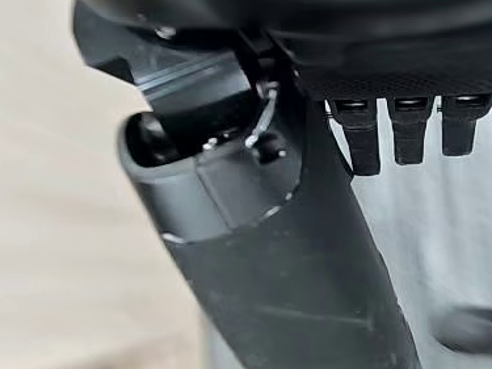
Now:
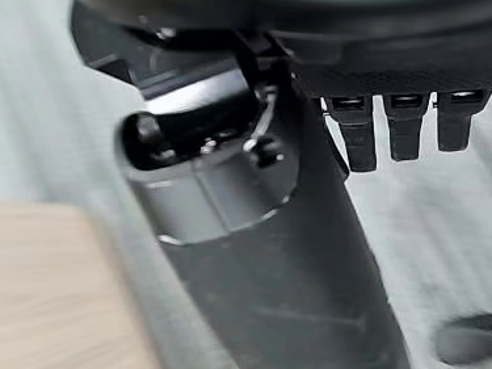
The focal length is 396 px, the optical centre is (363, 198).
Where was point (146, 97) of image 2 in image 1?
on the gripper
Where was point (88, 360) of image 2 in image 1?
hidden
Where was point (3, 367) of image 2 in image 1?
[94, 195]
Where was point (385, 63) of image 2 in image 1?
on the gripper
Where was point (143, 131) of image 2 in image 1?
on the gripper
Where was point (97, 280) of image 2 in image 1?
hidden
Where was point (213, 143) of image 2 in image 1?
on the gripper
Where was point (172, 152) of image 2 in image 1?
on the gripper
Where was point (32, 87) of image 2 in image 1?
out of view
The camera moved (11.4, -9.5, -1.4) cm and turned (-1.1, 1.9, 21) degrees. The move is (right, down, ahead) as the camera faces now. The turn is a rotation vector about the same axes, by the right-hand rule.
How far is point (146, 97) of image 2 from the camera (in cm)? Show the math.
In image 1: it moves with the camera, so can't triangulate
Depth by eye ≈ 6.0 cm
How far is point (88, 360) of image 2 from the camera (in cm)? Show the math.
In image 1: hidden, so can't triangulate
Depth by eye ≈ 55.5 cm
